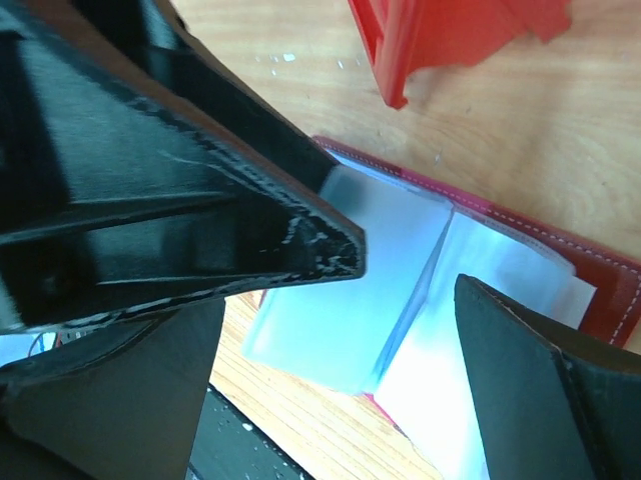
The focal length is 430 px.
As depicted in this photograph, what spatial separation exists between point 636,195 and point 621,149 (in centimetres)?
1.6

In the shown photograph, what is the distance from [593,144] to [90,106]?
14.7cm

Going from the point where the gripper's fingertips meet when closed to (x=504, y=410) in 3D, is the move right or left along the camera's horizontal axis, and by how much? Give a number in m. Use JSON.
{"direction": "right", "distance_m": 0.044}

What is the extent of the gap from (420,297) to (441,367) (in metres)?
0.028

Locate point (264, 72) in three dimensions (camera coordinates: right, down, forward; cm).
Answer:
(-3.2, -9.7, 24.8)

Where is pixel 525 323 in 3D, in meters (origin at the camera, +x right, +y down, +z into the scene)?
(0.047, 0.019, 0.096)

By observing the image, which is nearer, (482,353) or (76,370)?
(76,370)

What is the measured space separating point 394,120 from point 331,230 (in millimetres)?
105

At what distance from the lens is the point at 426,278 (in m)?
0.167

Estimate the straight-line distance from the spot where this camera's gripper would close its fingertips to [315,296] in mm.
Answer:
17

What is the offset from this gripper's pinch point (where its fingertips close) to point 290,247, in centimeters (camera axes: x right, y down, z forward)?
(-0.7, -1.5, -4.4)

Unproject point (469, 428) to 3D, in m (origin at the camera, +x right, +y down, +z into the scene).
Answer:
(0.055, 0.069, 0.155)

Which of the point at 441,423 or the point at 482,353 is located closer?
the point at 482,353

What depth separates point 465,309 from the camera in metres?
0.134

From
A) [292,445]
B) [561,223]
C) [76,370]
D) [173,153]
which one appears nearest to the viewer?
[76,370]

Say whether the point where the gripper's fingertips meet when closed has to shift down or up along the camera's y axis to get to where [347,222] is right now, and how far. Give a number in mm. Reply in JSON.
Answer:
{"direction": "up", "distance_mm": 21}

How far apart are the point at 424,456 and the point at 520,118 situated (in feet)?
0.478

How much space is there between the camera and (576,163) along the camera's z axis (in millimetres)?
142

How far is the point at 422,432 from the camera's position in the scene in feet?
0.552

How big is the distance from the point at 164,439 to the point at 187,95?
96mm

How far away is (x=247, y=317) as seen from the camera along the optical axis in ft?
0.863

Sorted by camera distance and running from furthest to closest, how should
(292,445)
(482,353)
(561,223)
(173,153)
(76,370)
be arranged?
1. (292,445)
2. (561,223)
3. (482,353)
4. (173,153)
5. (76,370)

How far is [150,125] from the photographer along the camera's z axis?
0.091 meters

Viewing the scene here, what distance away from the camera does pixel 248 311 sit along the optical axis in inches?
10.31

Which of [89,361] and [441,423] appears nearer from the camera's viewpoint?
[89,361]

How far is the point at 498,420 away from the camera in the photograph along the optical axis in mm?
107

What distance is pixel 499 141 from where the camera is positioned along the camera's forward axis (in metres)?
0.160
